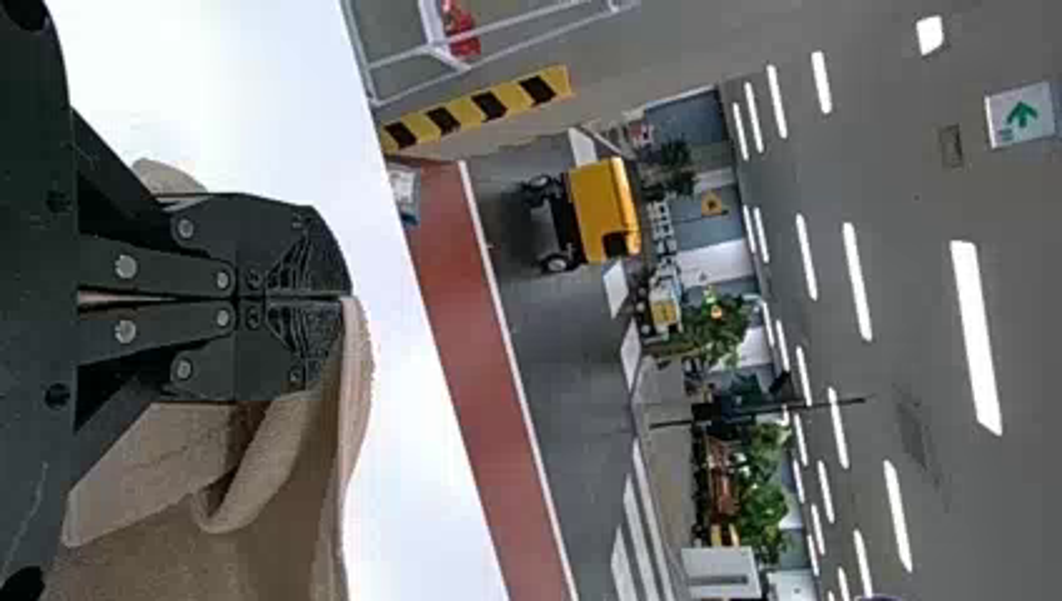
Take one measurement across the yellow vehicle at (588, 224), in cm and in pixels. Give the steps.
True size ≈ 70.0 cm
Opposite edges: (575, 169), (597, 262)
Apparent size = √((597 - 575)² + (262 - 169)²) = 96 px
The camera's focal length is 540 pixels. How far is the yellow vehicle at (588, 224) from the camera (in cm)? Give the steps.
Depth = focal length · true size / apparent size = 540 · 70.0 / 96 = 393.8 cm
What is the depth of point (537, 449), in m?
3.27
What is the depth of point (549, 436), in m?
3.54
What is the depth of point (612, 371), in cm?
605.3
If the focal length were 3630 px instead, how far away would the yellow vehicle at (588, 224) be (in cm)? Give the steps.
Depth = focal length · true size / apparent size = 3630 · 70.0 / 96 = 2646.9 cm
